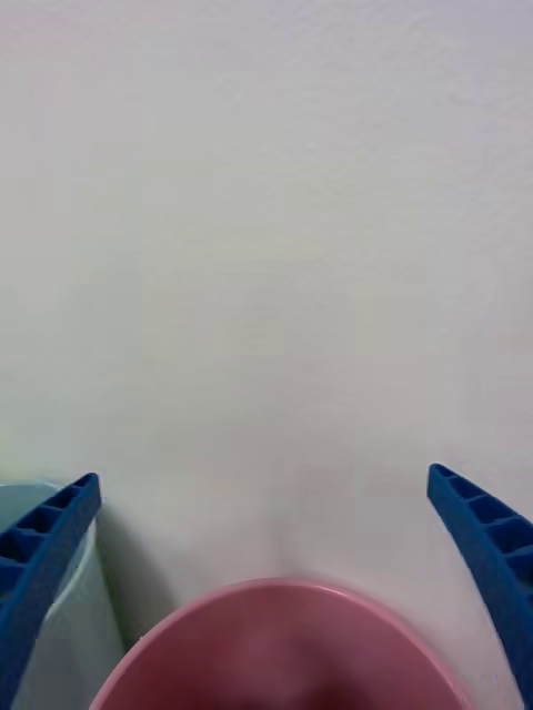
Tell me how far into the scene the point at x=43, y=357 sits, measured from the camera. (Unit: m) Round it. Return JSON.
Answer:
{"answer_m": 0.29}
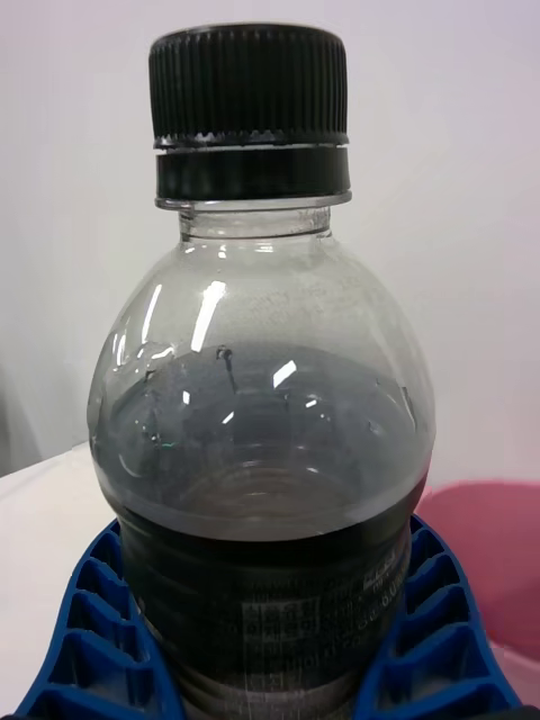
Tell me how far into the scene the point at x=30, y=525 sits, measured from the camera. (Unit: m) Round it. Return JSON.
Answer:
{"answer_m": 0.71}
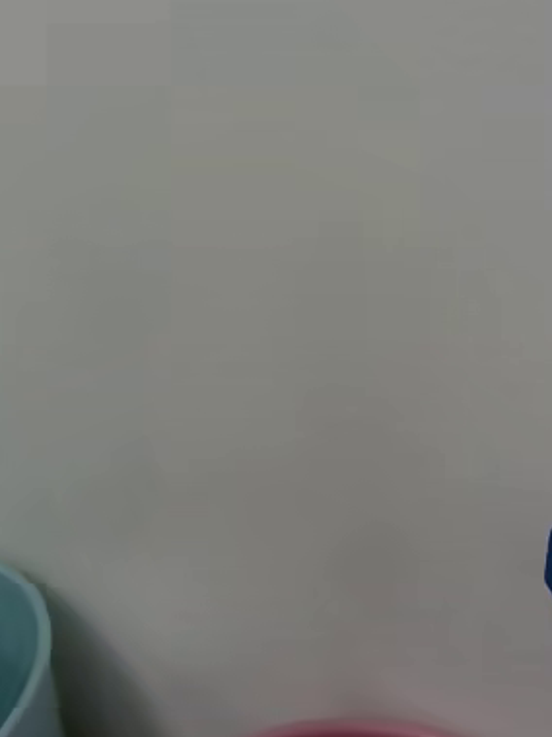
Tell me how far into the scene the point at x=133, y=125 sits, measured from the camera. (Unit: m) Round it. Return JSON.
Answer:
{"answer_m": 0.23}
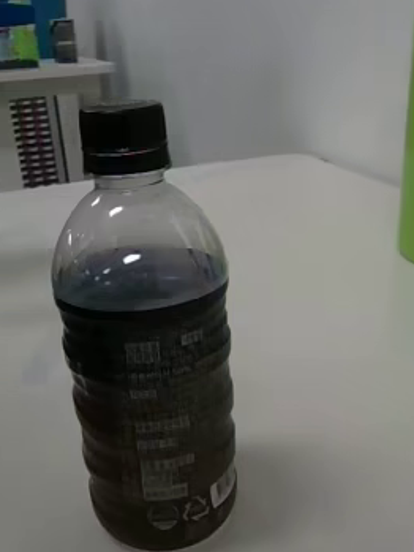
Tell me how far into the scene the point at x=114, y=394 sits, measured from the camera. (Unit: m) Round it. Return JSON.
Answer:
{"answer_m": 0.23}
